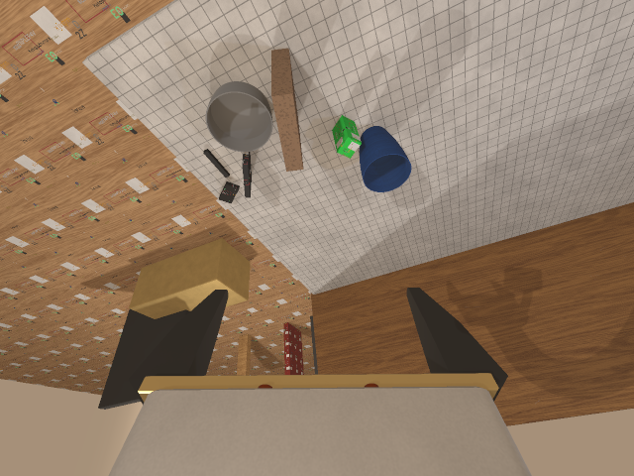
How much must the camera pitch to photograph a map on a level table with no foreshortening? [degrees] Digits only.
52

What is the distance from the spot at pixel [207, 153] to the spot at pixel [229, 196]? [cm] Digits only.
12.6

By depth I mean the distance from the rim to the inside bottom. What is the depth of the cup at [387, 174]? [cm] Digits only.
11.7

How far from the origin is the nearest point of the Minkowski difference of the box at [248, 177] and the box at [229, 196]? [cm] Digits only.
3.3

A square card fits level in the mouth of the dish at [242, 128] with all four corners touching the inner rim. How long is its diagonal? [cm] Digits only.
11.6

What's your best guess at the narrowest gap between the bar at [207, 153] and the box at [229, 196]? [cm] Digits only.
1.6

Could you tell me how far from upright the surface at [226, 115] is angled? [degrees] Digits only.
90

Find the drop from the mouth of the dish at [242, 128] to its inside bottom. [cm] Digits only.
3.8

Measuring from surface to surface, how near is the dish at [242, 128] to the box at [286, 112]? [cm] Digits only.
1.8

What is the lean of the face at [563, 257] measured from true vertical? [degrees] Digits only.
0

